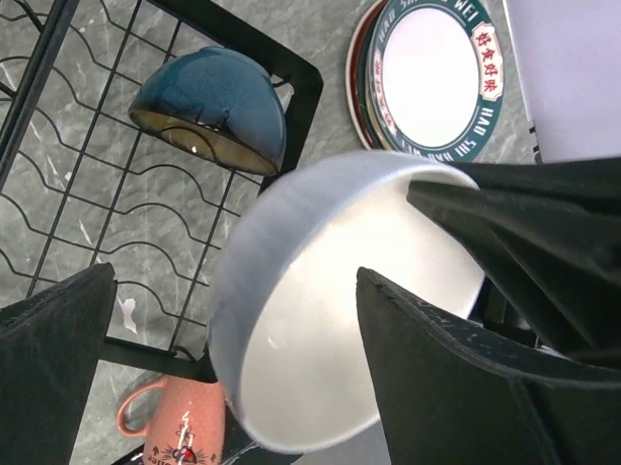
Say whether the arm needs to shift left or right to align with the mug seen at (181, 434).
Left.

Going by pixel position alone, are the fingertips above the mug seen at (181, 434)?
Yes.

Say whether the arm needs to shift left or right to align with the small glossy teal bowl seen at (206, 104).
Left.

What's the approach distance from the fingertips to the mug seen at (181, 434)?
1.3 cm.

